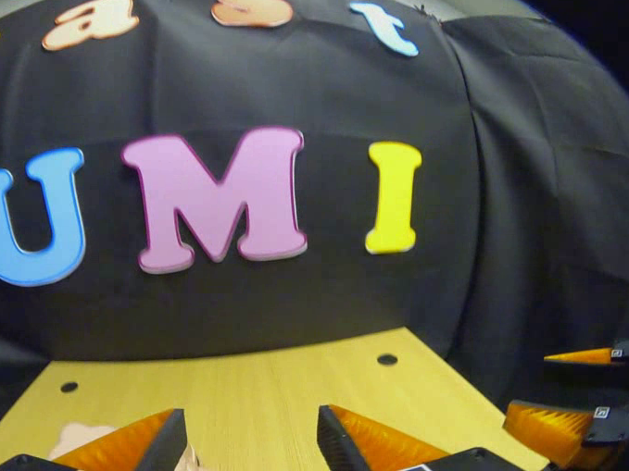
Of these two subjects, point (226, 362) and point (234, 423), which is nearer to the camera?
point (234, 423)

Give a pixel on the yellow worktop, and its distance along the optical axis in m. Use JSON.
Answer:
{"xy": [266, 391], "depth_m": 0.533}

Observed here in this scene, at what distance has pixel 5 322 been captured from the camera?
405 mm

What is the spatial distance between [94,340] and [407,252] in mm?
796

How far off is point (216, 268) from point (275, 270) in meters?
0.125

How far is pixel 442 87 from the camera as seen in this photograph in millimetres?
607

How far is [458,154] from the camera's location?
2.090 ft

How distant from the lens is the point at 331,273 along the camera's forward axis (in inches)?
25.58

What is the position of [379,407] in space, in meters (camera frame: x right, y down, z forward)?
(0.148, 0.368, 0.481)

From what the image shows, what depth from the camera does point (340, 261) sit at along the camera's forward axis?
2.124ft

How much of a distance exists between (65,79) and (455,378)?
43.13 inches

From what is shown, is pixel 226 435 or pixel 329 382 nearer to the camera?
pixel 226 435

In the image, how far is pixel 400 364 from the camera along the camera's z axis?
24.45 inches

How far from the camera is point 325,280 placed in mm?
652

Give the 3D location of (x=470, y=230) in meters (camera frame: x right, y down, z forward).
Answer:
(0.400, -0.027, 0.686)

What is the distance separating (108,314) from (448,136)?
3.012 feet

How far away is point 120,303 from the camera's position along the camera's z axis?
1.723ft
